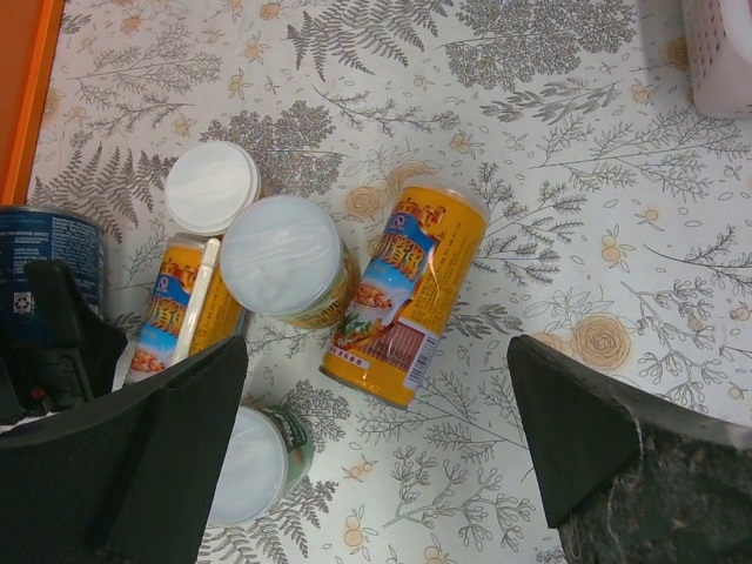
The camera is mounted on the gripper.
### If you reflected this image in a mirror held along its bottom edge, would the reflection show the yellow-orange can seen at [388, 335] to the left or right of the blue can seen at [35, 234]?
A. left
B. right
B

### If this photo were flipped left to right, would the blue can seen at [35, 234] appear to the right or left of the yellow-orange can seen at [388, 335]?
A. left
B. right
B

